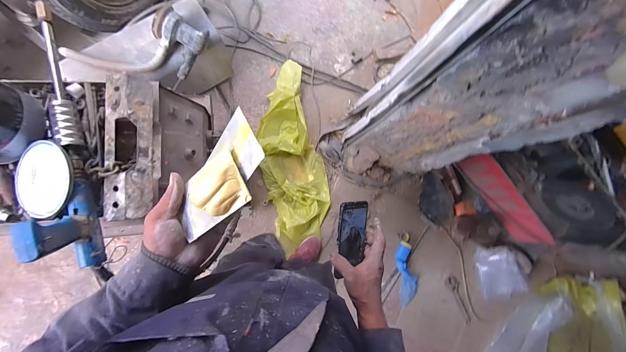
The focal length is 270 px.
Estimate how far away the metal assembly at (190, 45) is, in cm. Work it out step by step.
Edges: (207, 40), (172, 88)
Actual span across the line of sight ≈ 24.1 cm
Span in pixels = sqrt((207 - 172)^2 + (88 - 40)^2) = 59 px
Depth = focal length * actual span / span in pixels = 270 * 24.1 / 59 = 110.3 cm
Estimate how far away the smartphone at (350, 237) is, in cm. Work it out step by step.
Edges: (356, 201), (352, 265)
Actual span across the line of sight ≈ 13.5 cm
Span in pixels = sqrt((356 - 352)^2 + (265 - 201)^2) = 64 px
Depth = focal length * actual span / span in pixels = 270 * 13.5 / 64 = 57.0 cm
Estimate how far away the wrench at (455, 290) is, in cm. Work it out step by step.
Edges: (446, 276), (470, 320)
Actual span across the line of sight ≈ 29.3 cm
Span in pixels = sqrt((470 - 446)^2 + (320 - 276)^2) = 50 px
Depth = focal length * actual span / span in pixels = 270 * 29.3 / 50 = 158.2 cm
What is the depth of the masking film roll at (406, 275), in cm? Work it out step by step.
Edges: (401, 240), (409, 302)
Actual span across the line of sight ≈ 35.9 cm
Span in pixels = sqrt((409 - 401)^2 + (302 - 240)^2) = 63 px
Depth = focal length * actual span / span in pixels = 270 * 35.9 / 63 = 153.9 cm
